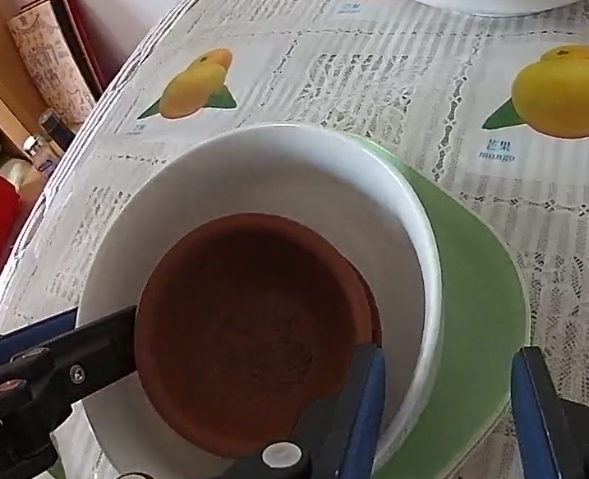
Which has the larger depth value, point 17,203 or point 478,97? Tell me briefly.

Point 17,203 is the more distant one.

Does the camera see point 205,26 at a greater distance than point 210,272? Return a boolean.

True

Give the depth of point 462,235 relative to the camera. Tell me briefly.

Estimated at 15.0 centimeters.

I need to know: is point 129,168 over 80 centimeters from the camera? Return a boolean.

False

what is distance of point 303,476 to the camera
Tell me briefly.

Maybe 7.8 centimeters.

